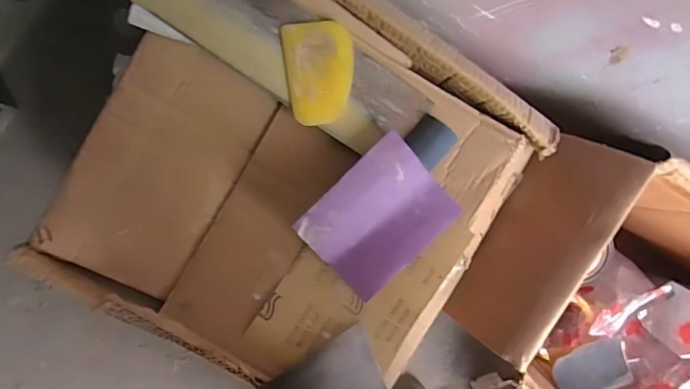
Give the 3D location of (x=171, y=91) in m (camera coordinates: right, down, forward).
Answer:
(-0.173, -0.102, 0.467)

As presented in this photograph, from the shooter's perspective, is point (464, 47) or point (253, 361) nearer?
point (253, 361)

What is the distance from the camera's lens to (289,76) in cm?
46.1

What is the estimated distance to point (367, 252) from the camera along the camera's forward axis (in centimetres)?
47.1

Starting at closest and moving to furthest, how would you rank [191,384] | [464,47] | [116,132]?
[116,132]
[464,47]
[191,384]

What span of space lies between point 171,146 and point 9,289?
50.3 centimetres

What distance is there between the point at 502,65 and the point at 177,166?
1.313 feet

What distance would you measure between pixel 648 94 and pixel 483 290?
0.847 ft

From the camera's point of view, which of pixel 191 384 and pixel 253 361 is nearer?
pixel 253 361

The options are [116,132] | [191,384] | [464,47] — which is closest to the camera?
[116,132]

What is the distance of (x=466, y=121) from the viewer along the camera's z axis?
0.494 metres

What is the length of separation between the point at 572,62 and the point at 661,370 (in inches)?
18.01

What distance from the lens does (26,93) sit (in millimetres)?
753

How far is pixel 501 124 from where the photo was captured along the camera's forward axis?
0.486 metres

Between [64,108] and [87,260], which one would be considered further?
[64,108]

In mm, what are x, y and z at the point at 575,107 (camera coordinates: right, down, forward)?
(278, -105, 564)

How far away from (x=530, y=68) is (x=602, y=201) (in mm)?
175

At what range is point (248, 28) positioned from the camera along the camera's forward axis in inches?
17.83

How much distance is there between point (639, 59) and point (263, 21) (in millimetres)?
351

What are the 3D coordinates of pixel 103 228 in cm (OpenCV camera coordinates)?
(-24.2, 3.4, 46.9)

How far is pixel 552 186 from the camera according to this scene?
502mm

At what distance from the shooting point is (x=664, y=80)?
43.3cm

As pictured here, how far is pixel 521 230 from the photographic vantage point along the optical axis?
509 millimetres
